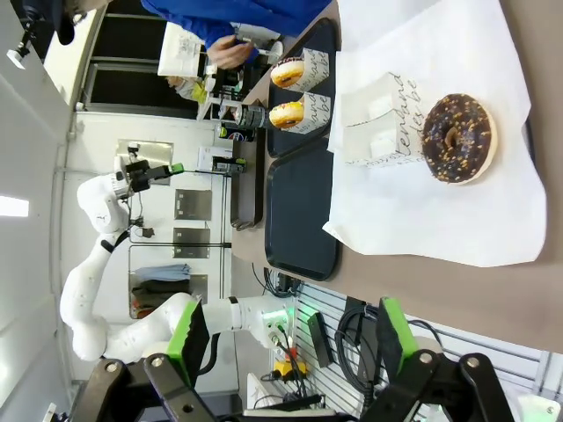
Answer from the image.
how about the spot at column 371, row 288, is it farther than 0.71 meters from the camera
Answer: No.
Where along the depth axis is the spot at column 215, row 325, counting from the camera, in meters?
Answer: Approx. 1.053 meters.
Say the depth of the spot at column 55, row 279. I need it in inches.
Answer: Approx. 132.5 inches.
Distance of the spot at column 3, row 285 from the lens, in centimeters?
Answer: Approx. 213.4 centimeters.
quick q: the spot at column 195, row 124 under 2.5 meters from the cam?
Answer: No.
